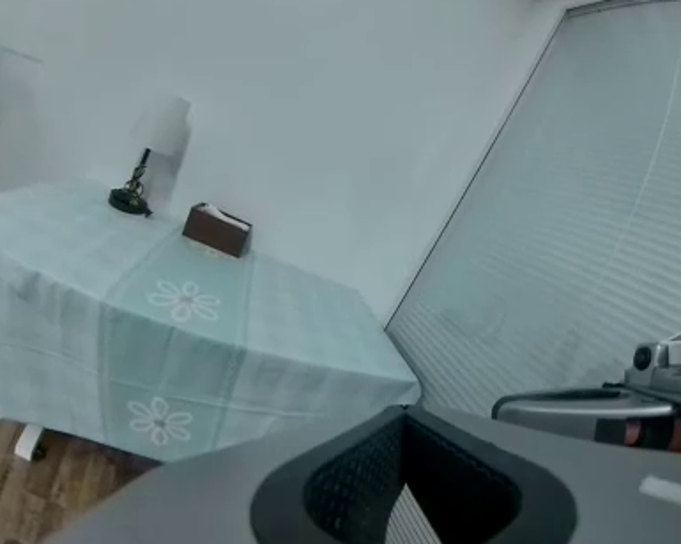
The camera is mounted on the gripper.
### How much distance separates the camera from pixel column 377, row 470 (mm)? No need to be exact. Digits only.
77

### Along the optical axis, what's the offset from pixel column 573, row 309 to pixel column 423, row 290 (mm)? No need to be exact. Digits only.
450

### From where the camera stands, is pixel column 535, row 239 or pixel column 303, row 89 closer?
pixel column 535, row 239

